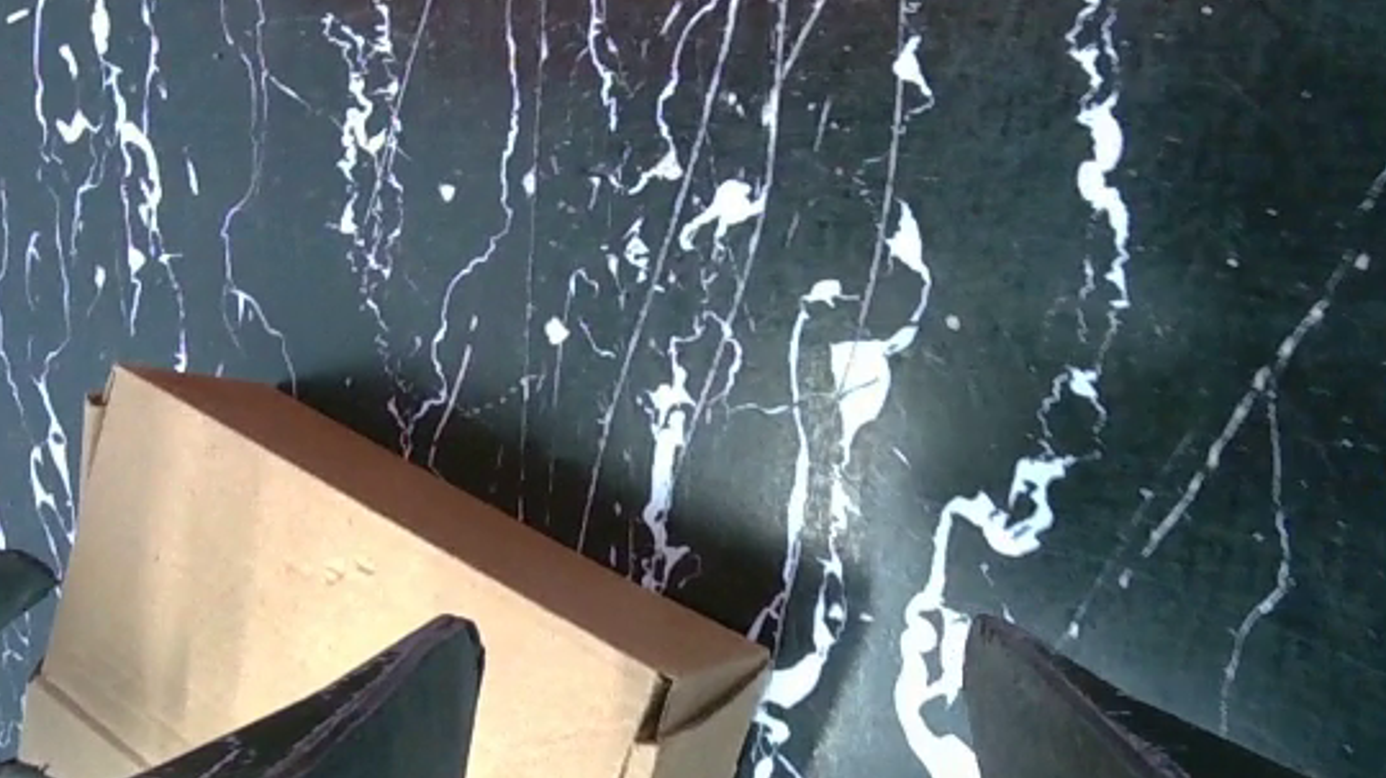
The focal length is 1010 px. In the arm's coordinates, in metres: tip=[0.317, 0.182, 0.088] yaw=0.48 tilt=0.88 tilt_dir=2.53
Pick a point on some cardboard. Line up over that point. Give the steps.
Cardboard: pixel (260, 545)
Spot straight below the gripper: (904, 568)
Error right in the image: about -0.133 m
Error up in the image: about 0.005 m
Image right, in the arm's axes = (cos(yaw), sin(yaw)) = (cos(0.48), sin(0.48)) = (0.887, 0.462)
Image up, in the arm's axes = (-sin(yaw), cos(yaw)) = (-0.462, 0.887)
Move = error right * image right + error up * image up = -0.133 * (0.887, 0.462) + 0.005 * (-0.462, 0.887) = (-0.120, -0.057) m
Goal = tip + move = (0.317, 0.182) + (-0.120, -0.057) = (0.197, 0.125) m
Distance to move = sqrt((-0.120)^2 + (-0.057)^2) = 0.133 m
Lined up to begin with (within 0.02 m)? 0.133 >= 0.02, so no
